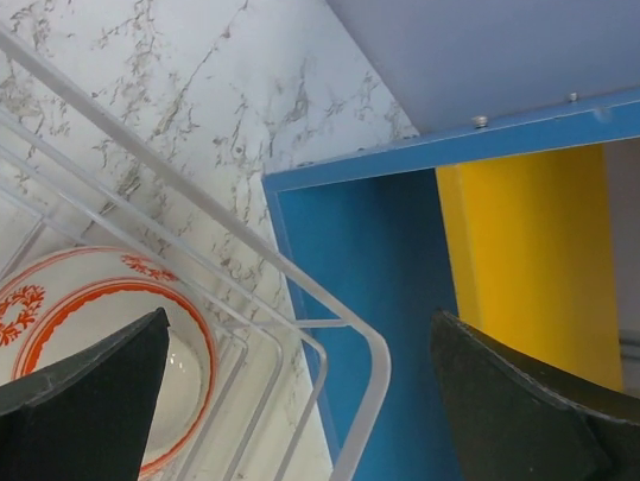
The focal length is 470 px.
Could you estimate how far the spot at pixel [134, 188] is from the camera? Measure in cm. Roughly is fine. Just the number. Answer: 25
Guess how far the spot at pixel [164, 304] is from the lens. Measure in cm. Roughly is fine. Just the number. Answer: 19
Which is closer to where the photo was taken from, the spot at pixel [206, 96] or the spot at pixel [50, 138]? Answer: spot at pixel [50, 138]
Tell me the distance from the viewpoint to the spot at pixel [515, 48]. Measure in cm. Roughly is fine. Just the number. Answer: 33
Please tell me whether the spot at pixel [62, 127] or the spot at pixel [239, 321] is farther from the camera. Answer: spot at pixel [239, 321]
